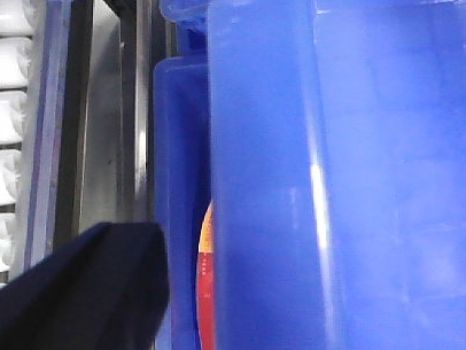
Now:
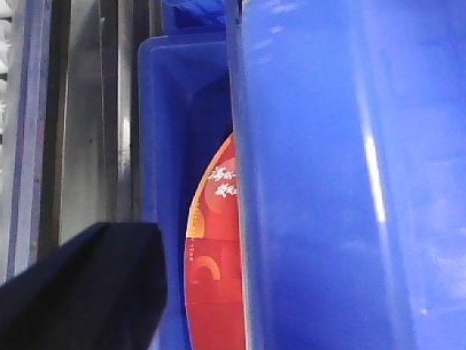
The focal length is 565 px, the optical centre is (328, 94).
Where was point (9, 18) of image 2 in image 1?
[30, 36]
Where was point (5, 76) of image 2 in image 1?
[25, 88]
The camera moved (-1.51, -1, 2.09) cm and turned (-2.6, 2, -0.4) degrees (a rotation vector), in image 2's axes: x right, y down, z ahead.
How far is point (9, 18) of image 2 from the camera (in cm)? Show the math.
Match in image 1: (30, 36)
Lens distortion: small
Without the rotation = (30, 36) rotated by (2.6, -2, 0.4) degrees = (3, 6)
Disparity in y = 6 - 18 = -12 px
Pixels from centre = 6 - 94 = -88 px
Depth = (focal length · move down - pixels from centre · move ahead) / disparity = (565 · (-1) - (-88) · 2.09) / (-12) = (-565 - (-183.92)) / (-12) = -381.08 / (-12) = 31.8 cm
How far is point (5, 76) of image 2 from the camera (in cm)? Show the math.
Match in image 1: (25, 88)
Lens distortion: small
Without the rotation = (25, 88) rotated by (2.6, -2, 0.4) degrees = (-1, 60)
Disparity in y = 60 - 76 = -16 px
Pixels from centre = 60 - 94 = -34 px
Depth = (focal length · move down - pixels from centre · move ahead) / disparity = (565 · (-1) - (-34) · 2.09) / (-16) = (-565 - (-71.06)) / (-16) = -493.94 / (-16) = 30.9 cm
